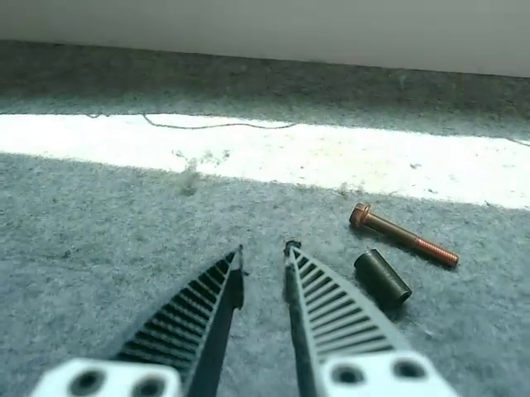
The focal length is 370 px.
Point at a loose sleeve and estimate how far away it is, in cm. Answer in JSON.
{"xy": [383, 279], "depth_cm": 22.8}
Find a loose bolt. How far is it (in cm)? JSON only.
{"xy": [403, 236], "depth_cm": 25.8}
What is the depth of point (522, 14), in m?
0.393
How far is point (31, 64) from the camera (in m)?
0.414
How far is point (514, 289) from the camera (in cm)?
24.3
